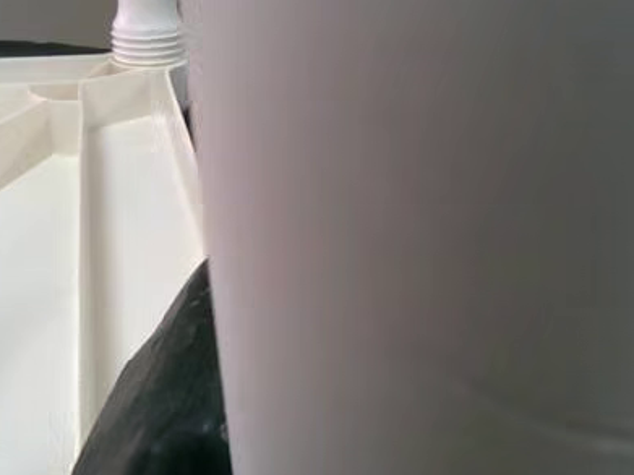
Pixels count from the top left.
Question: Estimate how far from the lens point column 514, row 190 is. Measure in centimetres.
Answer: The depth is 4.9 centimetres.

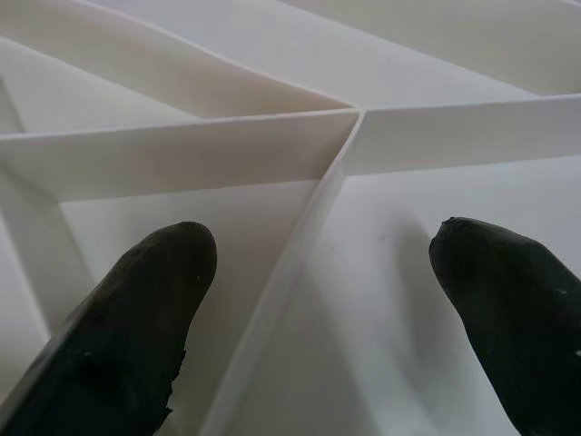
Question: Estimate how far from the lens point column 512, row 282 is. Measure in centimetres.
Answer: The depth is 6.9 centimetres.

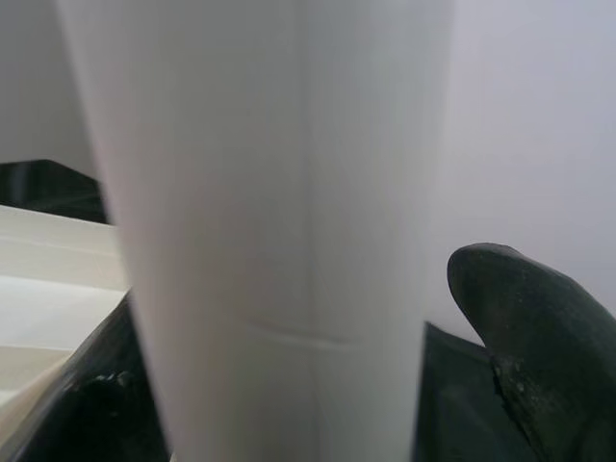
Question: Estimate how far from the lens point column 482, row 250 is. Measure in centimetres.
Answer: The depth is 9.7 centimetres.

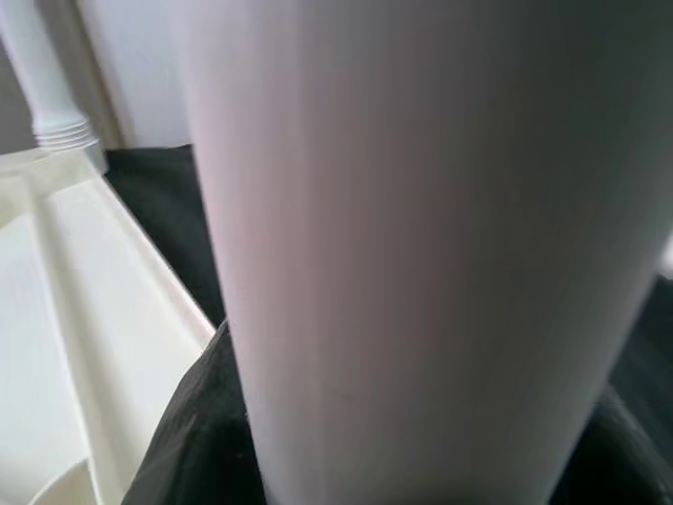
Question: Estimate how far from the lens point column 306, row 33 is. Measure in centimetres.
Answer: The depth is 4.0 centimetres.

